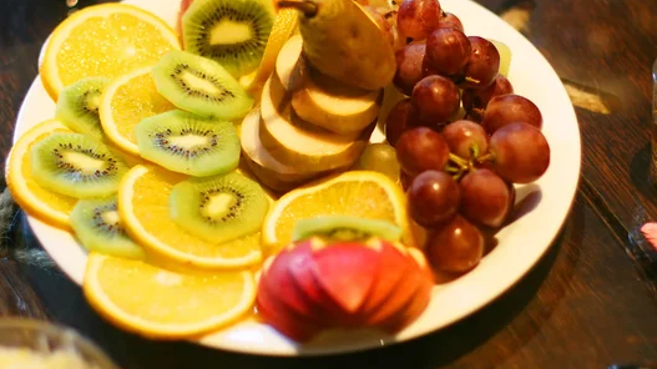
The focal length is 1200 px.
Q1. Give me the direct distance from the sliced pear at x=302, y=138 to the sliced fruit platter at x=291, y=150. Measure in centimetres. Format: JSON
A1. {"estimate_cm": 1.0}

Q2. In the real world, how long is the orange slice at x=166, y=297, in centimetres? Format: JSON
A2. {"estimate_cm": 7.7}

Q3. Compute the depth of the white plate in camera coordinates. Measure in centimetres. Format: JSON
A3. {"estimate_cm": 54.2}

